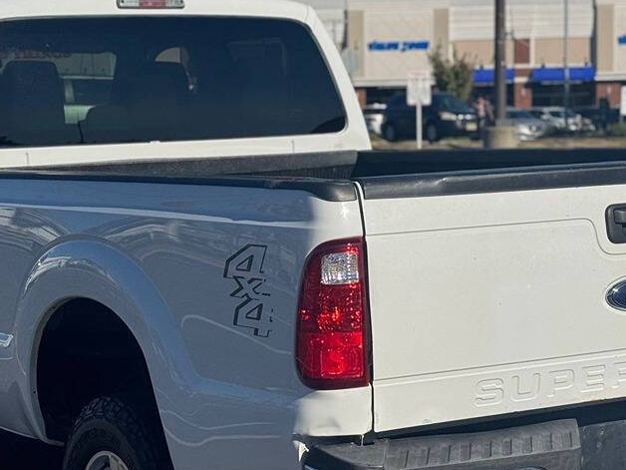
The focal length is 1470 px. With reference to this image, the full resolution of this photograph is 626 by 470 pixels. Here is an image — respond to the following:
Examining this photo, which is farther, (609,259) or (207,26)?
(207,26)

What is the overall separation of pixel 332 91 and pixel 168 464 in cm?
284

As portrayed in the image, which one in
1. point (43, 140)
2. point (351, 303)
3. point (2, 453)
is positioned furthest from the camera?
point (2, 453)

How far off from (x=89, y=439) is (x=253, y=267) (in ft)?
3.50

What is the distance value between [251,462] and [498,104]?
3106 centimetres

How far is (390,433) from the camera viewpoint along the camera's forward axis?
378 centimetres

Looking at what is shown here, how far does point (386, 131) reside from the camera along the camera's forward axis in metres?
51.0

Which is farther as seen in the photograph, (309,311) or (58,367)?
(58,367)

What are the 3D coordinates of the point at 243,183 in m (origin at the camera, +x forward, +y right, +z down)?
(3.92, -0.18, -0.14)

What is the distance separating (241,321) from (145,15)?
276 centimetres

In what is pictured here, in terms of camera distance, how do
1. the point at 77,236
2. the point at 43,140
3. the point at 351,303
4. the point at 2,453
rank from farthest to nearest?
1. the point at 2,453
2. the point at 43,140
3. the point at 77,236
4. the point at 351,303

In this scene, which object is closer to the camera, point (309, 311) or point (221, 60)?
point (309, 311)

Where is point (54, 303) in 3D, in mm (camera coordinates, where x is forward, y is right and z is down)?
(4685, -826, 220)

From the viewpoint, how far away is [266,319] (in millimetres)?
3800

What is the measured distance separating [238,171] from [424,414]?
2.76 m

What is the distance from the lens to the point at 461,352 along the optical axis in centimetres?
382

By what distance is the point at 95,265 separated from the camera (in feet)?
14.6

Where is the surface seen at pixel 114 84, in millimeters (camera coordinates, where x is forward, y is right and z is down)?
(6237, -841, -636)

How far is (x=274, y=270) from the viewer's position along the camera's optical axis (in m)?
3.77

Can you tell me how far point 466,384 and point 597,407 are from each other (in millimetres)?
487

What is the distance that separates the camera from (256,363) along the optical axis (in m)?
3.85

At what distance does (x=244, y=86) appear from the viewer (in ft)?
21.5

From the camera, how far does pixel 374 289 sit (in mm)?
3681
